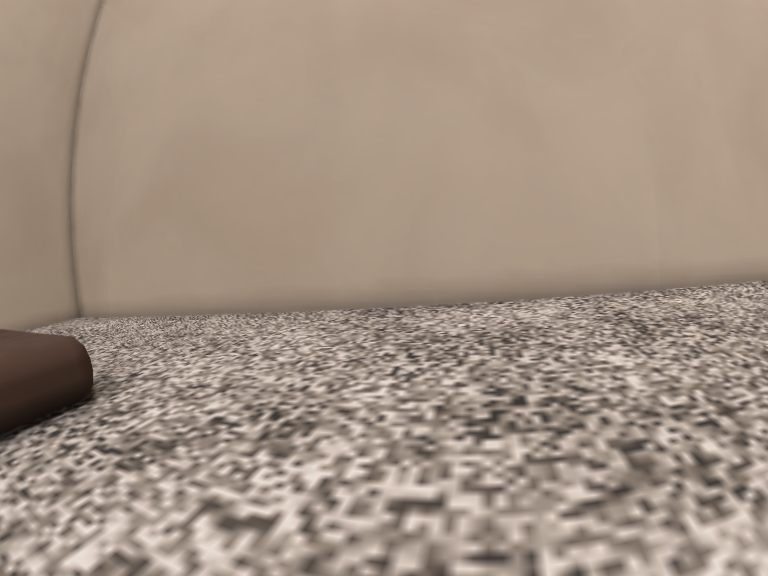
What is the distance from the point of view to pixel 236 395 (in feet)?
0.669

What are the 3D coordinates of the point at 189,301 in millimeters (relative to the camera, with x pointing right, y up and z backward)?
(-366, -25, -591)

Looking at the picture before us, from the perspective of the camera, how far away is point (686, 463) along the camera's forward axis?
0.082m

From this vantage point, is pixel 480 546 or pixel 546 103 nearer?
pixel 480 546

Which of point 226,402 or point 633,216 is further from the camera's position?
point 633,216

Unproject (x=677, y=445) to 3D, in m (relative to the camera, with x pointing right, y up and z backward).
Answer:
(0.114, -0.061, -0.093)

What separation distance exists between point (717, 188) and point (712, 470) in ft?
1.737

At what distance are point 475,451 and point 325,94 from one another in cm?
52.3

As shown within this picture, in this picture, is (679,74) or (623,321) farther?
(679,74)

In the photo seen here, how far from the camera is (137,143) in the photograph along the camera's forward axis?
0.590m

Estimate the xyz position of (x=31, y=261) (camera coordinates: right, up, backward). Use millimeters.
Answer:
(-892, 67, -566)

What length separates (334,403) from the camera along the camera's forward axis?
187mm

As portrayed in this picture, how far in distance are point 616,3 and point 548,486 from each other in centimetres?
66.3

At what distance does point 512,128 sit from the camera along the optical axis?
0.424 metres

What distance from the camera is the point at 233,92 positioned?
518mm

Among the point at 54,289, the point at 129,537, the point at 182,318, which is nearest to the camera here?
the point at 129,537

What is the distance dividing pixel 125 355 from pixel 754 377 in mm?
535

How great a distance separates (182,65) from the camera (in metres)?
0.541

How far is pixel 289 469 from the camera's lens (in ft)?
0.405

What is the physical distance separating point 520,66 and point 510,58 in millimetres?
19

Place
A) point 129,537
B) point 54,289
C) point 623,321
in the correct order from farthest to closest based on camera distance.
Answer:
point 54,289 > point 623,321 > point 129,537

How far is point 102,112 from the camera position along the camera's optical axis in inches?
24.37

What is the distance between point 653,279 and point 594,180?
16.6 cm
